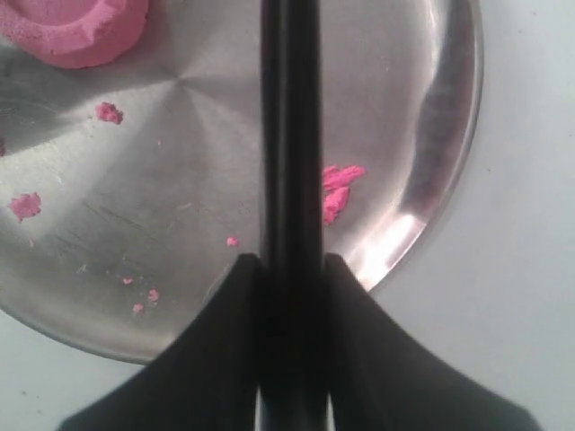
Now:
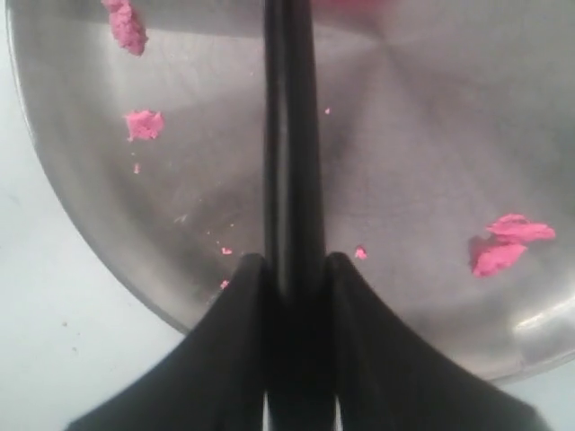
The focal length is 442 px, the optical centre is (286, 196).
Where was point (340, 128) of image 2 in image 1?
[176, 152]
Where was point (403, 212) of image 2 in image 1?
[249, 197]
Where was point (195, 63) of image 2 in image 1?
[47, 145]
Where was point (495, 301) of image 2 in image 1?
[345, 237]
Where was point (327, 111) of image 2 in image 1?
[159, 143]
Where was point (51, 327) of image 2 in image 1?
[13, 400]
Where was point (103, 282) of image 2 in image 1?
[40, 345]
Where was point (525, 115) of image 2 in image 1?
hidden
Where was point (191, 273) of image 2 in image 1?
[105, 309]
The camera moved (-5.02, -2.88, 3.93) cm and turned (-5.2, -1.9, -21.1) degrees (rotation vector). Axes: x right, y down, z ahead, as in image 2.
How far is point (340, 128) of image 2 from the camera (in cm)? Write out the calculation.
In image 1: (176, 152)
Lens distortion: small
Corrected for the turn = (176, 152) rotated by (5.2, 1.9, 21.1) degrees = (220, 78)
Disparity in x = 220 - 340 = -120 px
Pixels from centre = 220 - 286 = -66 px
Depth = (focal length · move right - pixels from centre · move ahead) / disparity = (442 · (-5.02) - (-66) · 3.93) / (-120) = (-2218.84 - (-259.38)) / (-120) = -1959.46 / (-120) = 16.3 cm
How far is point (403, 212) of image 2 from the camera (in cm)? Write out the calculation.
In image 1: (249, 197)
Lens distortion: small
Corrected for the turn = (249, 197) rotated by (5.2, 1.9, 21.1) degrees = (273, 147)
Disparity in x = 273 - 403 = -130 px
Pixels from centre = 273 - 286 = -13 px
Depth = (focal length · move right - pixels from centre · move ahead) / disparity = (442 · (-5.02) - (-13) · 3.93) / (-130) = (-2218.84 - (-51.09)) / (-130) = -2167.75 / (-130) = 16.7 cm
